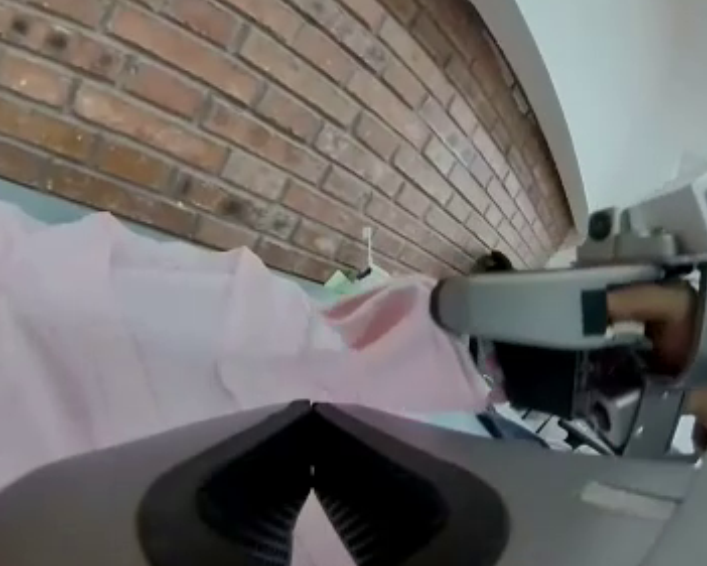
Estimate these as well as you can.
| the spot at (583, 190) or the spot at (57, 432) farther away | the spot at (583, 190) |
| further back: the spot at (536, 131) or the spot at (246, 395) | the spot at (536, 131) |
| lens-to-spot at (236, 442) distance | 3 in |
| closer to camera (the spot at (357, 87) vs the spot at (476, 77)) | the spot at (357, 87) |
